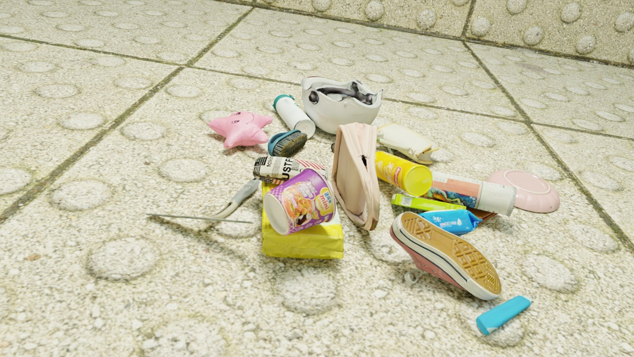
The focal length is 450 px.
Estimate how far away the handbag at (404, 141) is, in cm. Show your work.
Edges: (377, 128), (432, 152)
True size across the view ≈ 16.9 cm
Size in pixels = sqrt((432 - 377)^2 + (152 - 128)^2) = 60 px
Depth = focal length * true size / size in pixels = 450 * 16.9 / 60 = 126.7 cm
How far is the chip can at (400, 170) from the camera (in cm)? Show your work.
Edges: (375, 165), (431, 185)
True size across the view ≈ 14.4 cm
Size in pixels = sqrt((431 - 375)^2 + (185 - 165)^2) = 59 px
Depth = focal length * true size / size in pixels = 450 * 14.4 / 59 = 109.8 cm
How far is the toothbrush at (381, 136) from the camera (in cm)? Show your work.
Edges: (377, 130), (388, 152)
True size across the view ≈ 7.7 cm
Size in pixels = sqrt((388 - 377)^2 + (152 - 130)^2) = 25 px
Depth = focal length * true size / size in pixels = 450 * 7.7 / 25 = 138.6 cm
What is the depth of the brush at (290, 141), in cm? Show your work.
Edges: (267, 147), (307, 138)
True size across the view ≈ 11.0 cm
Size in pixels = sqrt((307 - 267)^2 + (147 - 138)^2) = 41 px
Depth = focal length * true size / size in pixels = 450 * 11.0 / 41 = 120.7 cm
